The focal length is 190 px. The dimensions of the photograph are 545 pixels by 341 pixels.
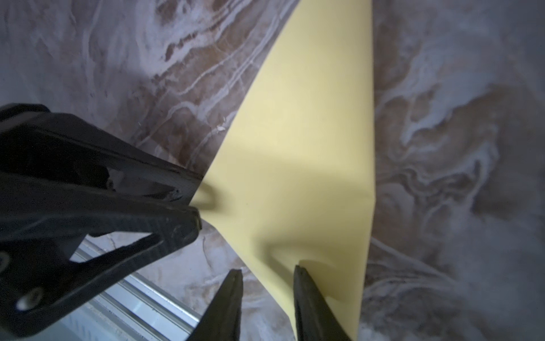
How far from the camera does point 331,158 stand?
3.36 inches

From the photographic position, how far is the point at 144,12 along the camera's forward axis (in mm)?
106

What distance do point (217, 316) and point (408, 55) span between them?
111 millimetres

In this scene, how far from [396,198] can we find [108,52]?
18.1 centimetres

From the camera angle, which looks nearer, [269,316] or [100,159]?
[100,159]

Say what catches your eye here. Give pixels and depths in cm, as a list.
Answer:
- paper [310, 132]: 8.7 cm

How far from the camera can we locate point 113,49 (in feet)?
0.393

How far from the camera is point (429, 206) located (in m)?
0.078

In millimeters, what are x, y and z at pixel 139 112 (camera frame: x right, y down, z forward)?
(-83, -34, 122)

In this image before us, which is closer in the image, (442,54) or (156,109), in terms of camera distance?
(442,54)

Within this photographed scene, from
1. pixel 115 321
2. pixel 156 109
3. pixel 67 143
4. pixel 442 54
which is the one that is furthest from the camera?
pixel 115 321

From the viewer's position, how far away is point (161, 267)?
0.145 meters

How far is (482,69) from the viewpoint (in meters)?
0.065

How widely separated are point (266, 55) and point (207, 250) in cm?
11.3

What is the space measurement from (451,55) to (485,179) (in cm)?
4.4

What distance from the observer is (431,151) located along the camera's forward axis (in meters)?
0.074

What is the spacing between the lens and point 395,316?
9.1 cm

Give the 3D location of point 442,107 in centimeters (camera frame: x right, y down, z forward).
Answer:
(6.4, -2.1, 7.0)
